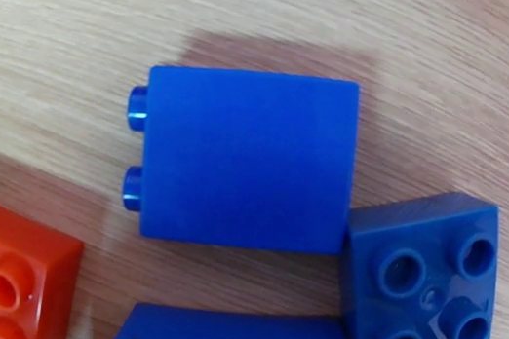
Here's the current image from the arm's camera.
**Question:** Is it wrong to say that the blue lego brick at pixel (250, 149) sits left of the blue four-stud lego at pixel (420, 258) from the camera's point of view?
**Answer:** no

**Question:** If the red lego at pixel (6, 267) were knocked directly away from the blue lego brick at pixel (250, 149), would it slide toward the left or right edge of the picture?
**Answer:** left

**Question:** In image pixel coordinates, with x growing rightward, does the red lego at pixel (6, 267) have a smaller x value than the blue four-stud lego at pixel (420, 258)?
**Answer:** yes

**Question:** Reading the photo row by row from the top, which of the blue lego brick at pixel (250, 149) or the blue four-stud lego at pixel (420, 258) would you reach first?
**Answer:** the blue lego brick

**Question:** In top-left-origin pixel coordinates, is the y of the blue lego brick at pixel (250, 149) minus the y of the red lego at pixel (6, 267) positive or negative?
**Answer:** negative

